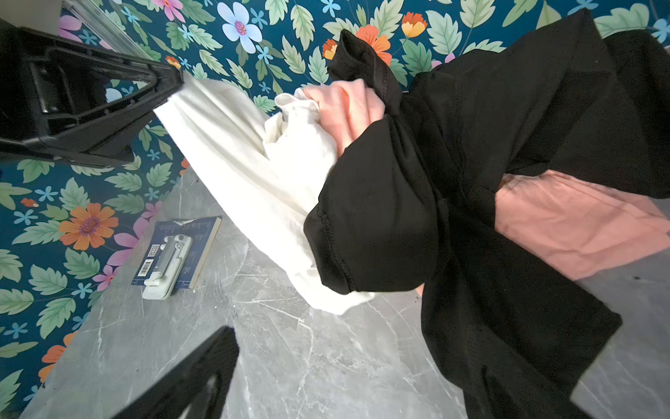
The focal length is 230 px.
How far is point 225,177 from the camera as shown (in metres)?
0.177

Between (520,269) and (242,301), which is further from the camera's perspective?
(242,301)

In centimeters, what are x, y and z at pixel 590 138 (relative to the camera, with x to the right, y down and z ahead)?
(21.4, -5.3, 20.7)

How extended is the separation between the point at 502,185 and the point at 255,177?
0.247 meters

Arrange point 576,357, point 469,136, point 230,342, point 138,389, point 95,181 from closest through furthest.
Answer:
point 230,342 < point 576,357 < point 469,136 < point 138,389 < point 95,181

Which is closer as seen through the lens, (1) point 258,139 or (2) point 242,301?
(1) point 258,139

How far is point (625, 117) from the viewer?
19.8 cm

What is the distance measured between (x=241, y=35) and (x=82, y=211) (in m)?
0.535

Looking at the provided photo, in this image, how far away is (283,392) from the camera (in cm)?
26.8

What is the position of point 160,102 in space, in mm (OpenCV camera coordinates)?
(-133, -65, 163)

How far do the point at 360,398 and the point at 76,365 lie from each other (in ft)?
1.856

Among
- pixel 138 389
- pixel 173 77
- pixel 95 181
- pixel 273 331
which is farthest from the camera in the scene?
pixel 95 181

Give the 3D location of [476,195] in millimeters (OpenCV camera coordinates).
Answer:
(132, -6, 246)

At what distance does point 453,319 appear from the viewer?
0.206m

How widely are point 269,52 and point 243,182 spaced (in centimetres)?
42.9

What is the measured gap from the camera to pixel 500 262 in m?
0.221

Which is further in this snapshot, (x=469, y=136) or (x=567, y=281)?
(x=469, y=136)

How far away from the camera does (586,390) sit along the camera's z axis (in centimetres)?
17.9

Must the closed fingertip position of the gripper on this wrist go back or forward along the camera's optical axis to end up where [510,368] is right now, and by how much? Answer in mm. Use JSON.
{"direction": "back", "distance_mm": 24}

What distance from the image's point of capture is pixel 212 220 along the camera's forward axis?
1.548 feet

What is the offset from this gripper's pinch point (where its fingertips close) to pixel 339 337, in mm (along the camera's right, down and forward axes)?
(-11, 98, 179)

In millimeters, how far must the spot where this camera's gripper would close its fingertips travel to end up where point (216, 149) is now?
154

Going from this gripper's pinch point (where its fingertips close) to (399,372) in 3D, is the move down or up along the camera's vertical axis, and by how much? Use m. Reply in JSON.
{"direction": "down", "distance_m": 0.109}

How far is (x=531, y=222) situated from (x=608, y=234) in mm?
59

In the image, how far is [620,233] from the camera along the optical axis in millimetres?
209

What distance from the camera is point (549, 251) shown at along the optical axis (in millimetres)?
223

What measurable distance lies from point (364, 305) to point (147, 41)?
2.475 ft
